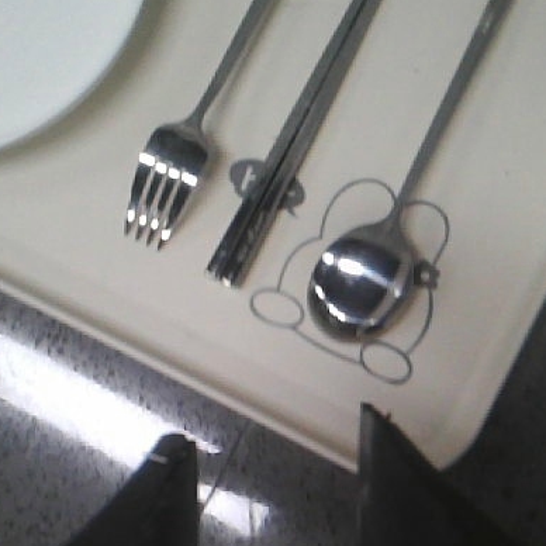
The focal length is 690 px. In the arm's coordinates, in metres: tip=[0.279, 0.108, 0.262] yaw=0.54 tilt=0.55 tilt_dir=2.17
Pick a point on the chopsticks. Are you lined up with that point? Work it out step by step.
Chopsticks: at (294, 138)
Spot straight below the gripper: (298, 448)
Error right in the image: about 0.001 m
Error up in the image: about 0.121 m
Image right, in the arm's axes = (cos(yaw), sin(yaw)) = (cos(0.54), sin(0.54)) = (0.858, 0.514)
Image up, in the arm's axes = (-sin(yaw), cos(yaw)) = (-0.514, 0.858)
Move = error right * image right + error up * image up = 0.001 * (0.858, 0.514) + 0.121 * (-0.514, 0.858) = (-0.061, 0.104) m
New position = tip + move = (0.279, 0.108) + (-0.061, 0.104) = (0.218, 0.212) m
Length of the move = sqrt((-0.061)^2 + 0.104^2) = 0.121 m
Lined up (within 0.02 m)? 0.121 >= 0.02, so no
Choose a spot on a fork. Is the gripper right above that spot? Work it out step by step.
Fork: at (176, 166)
Spot straight below the gripper: (298, 448)
Error right in the image: about -0.044 m
Error up in the image: about 0.107 m
Image right, in the arm's axes = (cos(yaw), sin(yaw)) = (cos(0.54), sin(0.54)) = (0.858, 0.514)
Image up, in the arm's axes = (-sin(yaw), cos(yaw)) = (-0.514, 0.858)
Move = error right * image right + error up * image up = -0.044 * (0.858, 0.514) + 0.107 * (-0.514, 0.858) = (-0.093, 0.069) m
New position = tip + move = (0.279, 0.108) + (-0.093, 0.069) = (0.186, 0.177) m
Length of the move = sqrt((-0.093)^2 + 0.069^2) = 0.116 m
Lined up (within 0.02 m)? 0.116 >= 0.02, so no
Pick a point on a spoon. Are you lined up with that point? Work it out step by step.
Spoon: at (365, 280)
Spot straight below the gripper: (298, 448)
Error right in the image: about 0.026 m
Error up in the image: about 0.061 m
Image right, in the arm's axes = (cos(yaw), sin(yaw)) = (cos(0.54), sin(0.54)) = (0.858, 0.514)
Image up, in the arm's axes = (-sin(yaw), cos(yaw)) = (-0.514, 0.858)
Move = error right * image right + error up * image up = 0.026 * (0.858, 0.514) + 0.061 * (-0.514, 0.858) = (-0.009, 0.066) m
New position = tip + move = (0.279, 0.108) + (-0.009, 0.066) = (0.270, 0.174) m
Length of the move = sqrt((-0.009)^2 + 0.066^2) = 0.067 m
Lined up (within 0.02 m)? 0.067 >= 0.02, so no
